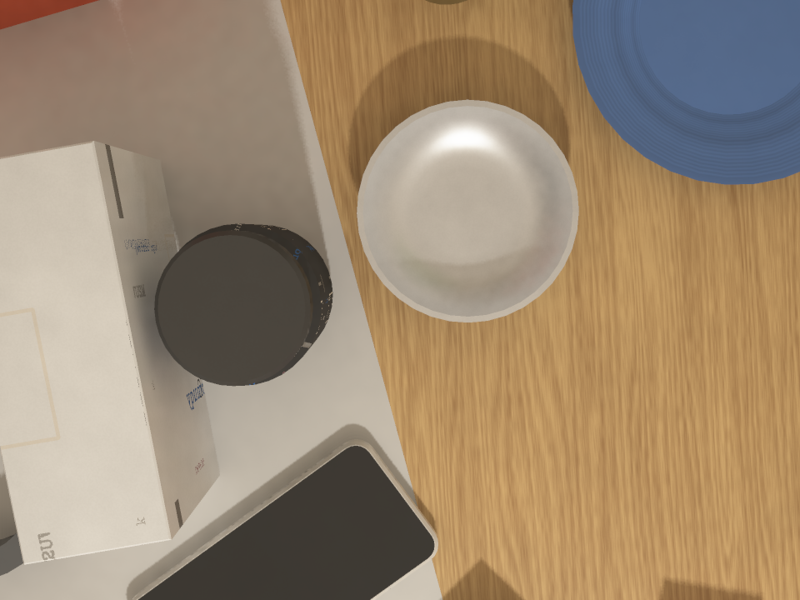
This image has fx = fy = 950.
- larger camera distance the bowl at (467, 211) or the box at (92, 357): the bowl
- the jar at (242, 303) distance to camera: 396 mm
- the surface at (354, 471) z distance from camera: 490 mm
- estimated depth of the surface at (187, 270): 395 mm
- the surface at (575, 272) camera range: 491 mm
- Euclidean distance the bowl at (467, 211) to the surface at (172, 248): 151 mm
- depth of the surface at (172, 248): 481 mm
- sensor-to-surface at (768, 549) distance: 501 mm
